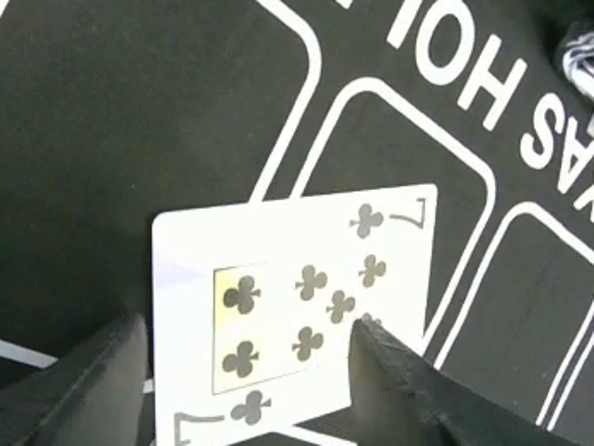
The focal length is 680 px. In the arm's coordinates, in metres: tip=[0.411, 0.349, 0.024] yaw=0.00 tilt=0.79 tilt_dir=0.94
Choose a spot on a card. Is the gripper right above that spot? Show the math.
Card: pixel (267, 284)
Where the gripper would land: (214, 312)
Error right in the image ≈ 0.015 m
Error up in the image ≈ 0.005 m
Image right, in the arm's axes = (cos(yaw), sin(yaw)) = (cos(0.00), sin(0.00)) = (1.000, 0.000)
Image up, in the arm's axes = (-sin(yaw), cos(yaw)) = (0.000, 1.000)
Move = error right * image right + error up * image up = 0.015 * (1.000, 0.000) + 0.005 * (0.000, 1.000) = (0.015, 0.005) m
New position = tip + move = (0.411, 0.349) + (0.015, 0.005) = (0.426, 0.354) m
Length of the move = sqrt(0.015^2 + 0.005^2) = 0.016 m
Lined up (within 0.02 m)? 0.016 < 0.02, so yes
